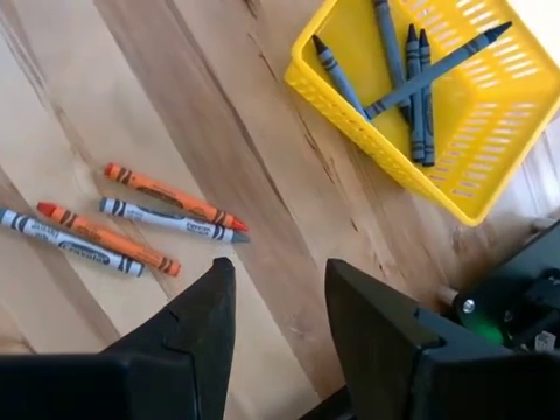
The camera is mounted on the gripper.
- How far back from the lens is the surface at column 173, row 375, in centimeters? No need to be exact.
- About 4 centimeters.
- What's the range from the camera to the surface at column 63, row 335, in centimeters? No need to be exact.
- About 22 centimeters.
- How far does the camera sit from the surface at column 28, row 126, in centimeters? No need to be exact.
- About 19 centimeters.
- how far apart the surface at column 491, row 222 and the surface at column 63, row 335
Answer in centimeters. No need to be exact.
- About 32 centimeters.
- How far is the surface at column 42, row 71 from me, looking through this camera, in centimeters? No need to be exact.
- About 19 centimeters.
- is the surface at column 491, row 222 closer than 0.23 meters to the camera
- No.
